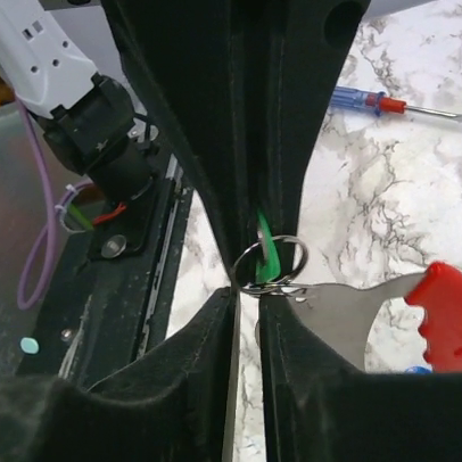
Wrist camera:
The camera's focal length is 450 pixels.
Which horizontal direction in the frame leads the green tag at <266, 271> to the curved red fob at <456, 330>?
right
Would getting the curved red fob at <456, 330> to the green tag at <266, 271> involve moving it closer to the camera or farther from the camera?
closer
